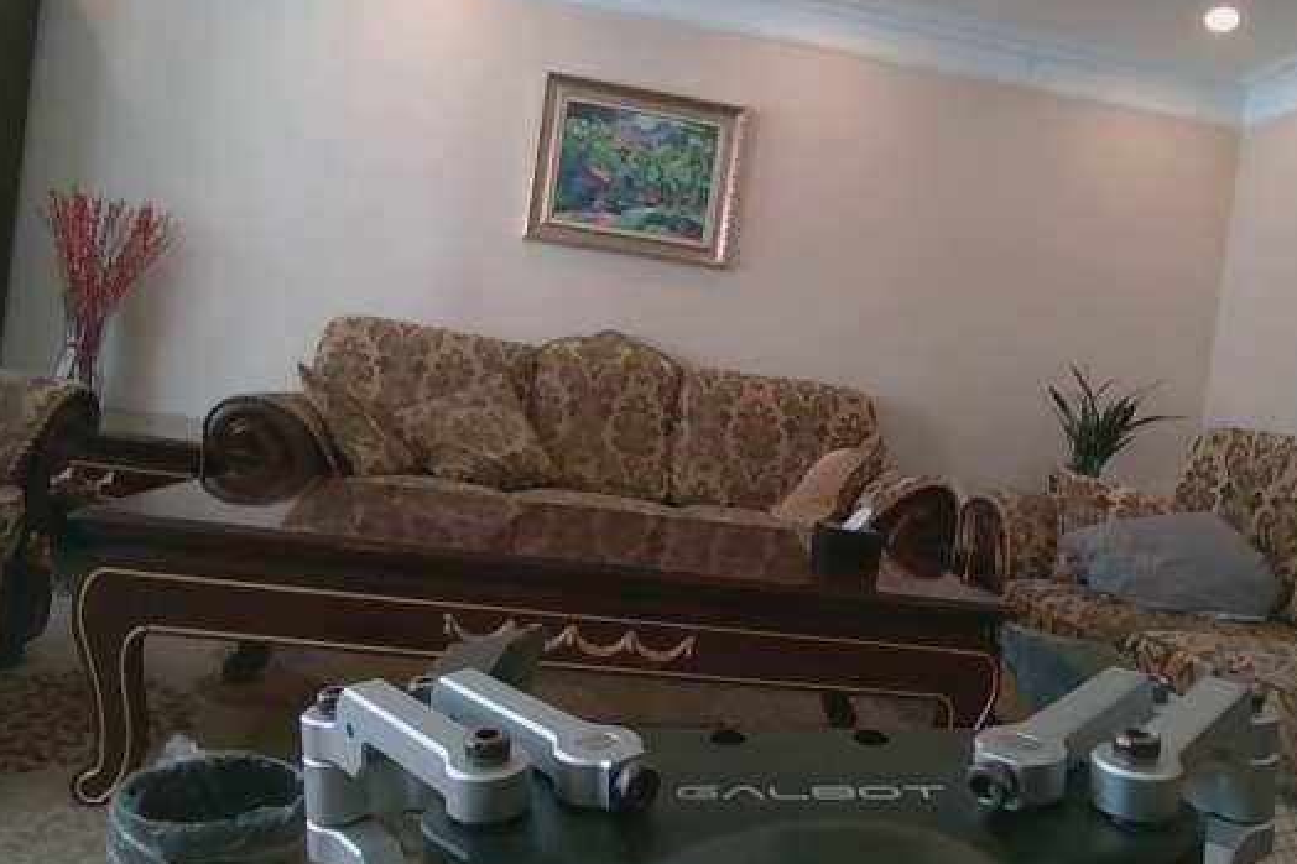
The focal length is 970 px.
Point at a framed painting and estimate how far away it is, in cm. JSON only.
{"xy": [634, 169], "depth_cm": 378.7}
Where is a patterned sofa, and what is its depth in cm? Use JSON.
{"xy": [570, 429], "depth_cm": 346.8}
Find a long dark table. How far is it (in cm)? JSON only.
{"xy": [545, 568], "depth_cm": 172.6}
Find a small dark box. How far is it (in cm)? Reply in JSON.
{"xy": [845, 550], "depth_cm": 201.7}
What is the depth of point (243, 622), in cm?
166.3
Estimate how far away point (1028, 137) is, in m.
4.044
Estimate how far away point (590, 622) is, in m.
1.762
